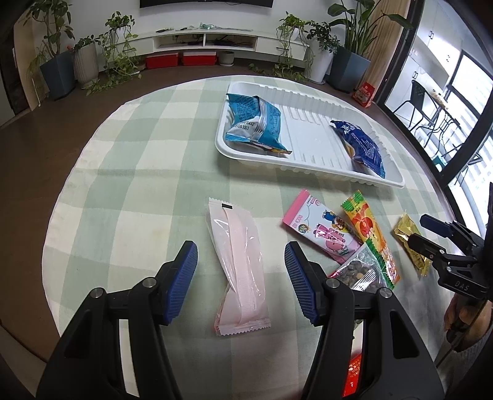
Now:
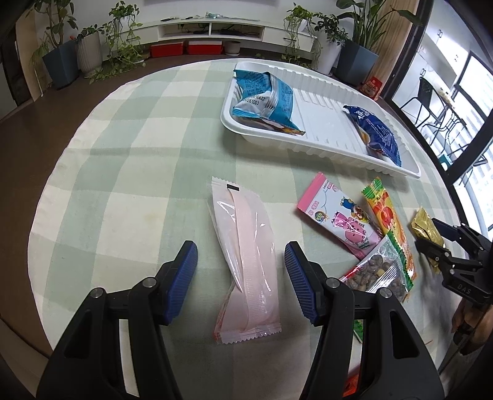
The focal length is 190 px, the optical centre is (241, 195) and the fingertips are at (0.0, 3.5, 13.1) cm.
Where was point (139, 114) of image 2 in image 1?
[140, 136]
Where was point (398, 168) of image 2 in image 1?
[380, 179]
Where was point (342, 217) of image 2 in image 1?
[323, 228]
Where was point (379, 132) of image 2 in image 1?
[363, 145]
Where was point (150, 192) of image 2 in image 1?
[155, 210]
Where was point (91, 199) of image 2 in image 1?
[102, 217]
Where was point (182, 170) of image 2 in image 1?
[182, 191]
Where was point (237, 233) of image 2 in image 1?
[231, 245]
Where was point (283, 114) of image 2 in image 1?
[271, 137]
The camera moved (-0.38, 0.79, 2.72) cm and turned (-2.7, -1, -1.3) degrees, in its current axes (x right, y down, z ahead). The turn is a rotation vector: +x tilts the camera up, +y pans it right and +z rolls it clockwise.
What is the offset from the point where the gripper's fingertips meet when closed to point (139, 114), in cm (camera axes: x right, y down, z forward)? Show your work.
Same point in image 1: (140, 136)
Lens distortion: too large to triangulate
Depth by eye ≈ 20.9 cm
Right of the camera ≈ -13.4 cm
Down from the camera ≈ -10.8 cm
Offset = (right, down, depth) − fingertips = (-13.4, -10.8, 20.9) − (0.0, 3.5, 13.1) = (-13.4, -14.3, 7.8) cm
Between the fingers? no
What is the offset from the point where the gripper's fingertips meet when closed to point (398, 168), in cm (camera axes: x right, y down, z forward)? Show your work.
Same point in image 1: (380, 179)
Lens distortion: too large to triangulate
Depth by eye ≈ 17.9 cm
Right of the camera ≈ 20.3 cm
Down from the camera ≈ -3.5 cm
Offset = (right, down, depth) − fingertips = (20.3, -3.5, 17.9) − (0.0, 3.5, 13.1) = (20.3, -7.0, 4.8) cm
Between the fingers? no
